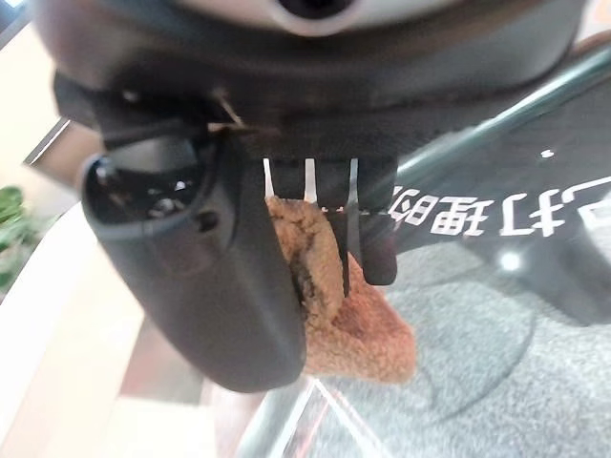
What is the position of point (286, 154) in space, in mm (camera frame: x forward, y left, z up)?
(68, 4, 20)

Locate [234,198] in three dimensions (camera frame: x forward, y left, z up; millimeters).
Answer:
(56, 14, 8)

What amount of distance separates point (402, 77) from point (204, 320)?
6.1cm

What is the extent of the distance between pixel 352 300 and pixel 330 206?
0.127 feet

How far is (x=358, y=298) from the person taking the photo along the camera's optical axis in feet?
0.38

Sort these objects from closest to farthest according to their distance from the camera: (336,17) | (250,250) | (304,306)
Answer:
1. (336,17)
2. (250,250)
3. (304,306)

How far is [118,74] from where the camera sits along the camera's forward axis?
4.5 cm

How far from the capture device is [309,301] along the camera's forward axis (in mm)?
92

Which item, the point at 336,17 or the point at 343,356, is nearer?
the point at 336,17

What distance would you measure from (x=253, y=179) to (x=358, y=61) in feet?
0.10

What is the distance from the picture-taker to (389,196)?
0.11m

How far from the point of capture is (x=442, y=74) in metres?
0.05

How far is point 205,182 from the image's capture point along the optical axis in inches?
2.07

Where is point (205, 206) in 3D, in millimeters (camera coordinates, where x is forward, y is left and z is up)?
(51, 18, 6)

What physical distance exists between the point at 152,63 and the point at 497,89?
57mm

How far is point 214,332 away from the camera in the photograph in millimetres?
67

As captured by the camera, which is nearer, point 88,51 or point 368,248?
point 88,51

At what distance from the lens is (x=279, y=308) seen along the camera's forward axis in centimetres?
7.1

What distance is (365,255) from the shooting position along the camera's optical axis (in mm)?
120

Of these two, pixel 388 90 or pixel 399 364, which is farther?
pixel 399 364

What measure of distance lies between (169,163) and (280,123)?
0.073 ft

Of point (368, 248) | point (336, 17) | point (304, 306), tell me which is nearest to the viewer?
point (336, 17)
